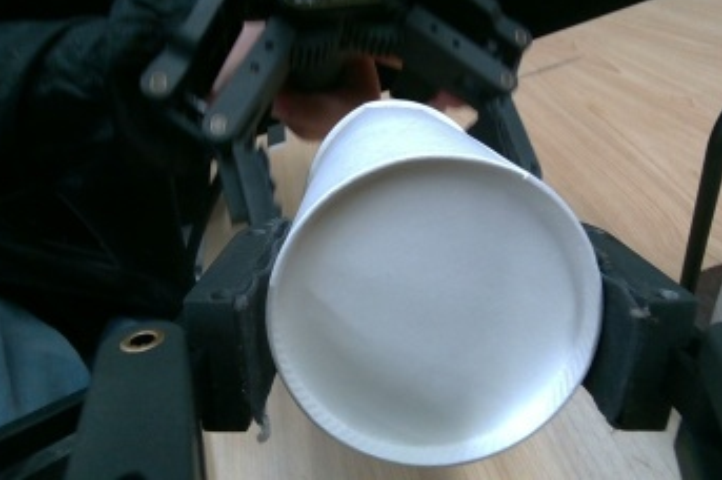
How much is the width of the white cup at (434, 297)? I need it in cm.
5.6 cm

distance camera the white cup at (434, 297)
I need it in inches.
3.1 in

